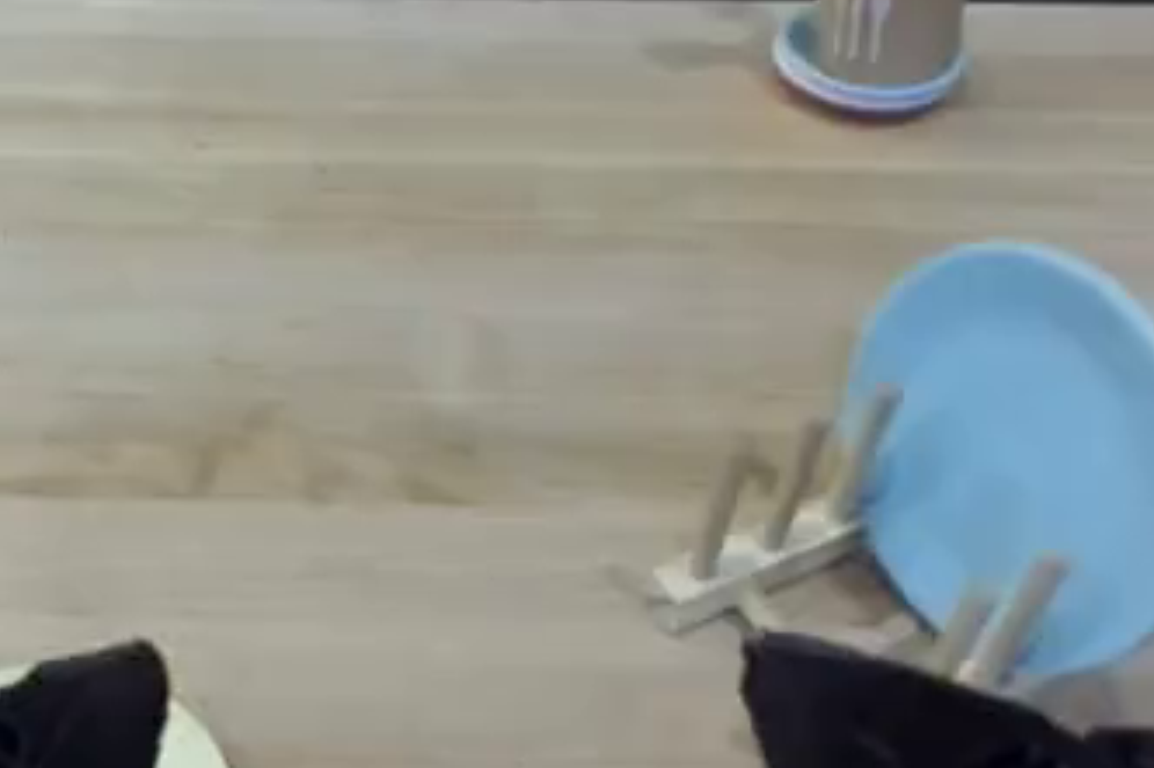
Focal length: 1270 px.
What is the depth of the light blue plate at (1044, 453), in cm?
31.6
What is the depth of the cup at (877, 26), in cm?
50.5
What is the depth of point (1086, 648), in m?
0.30
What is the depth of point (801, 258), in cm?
48.6
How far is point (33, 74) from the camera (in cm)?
56.1
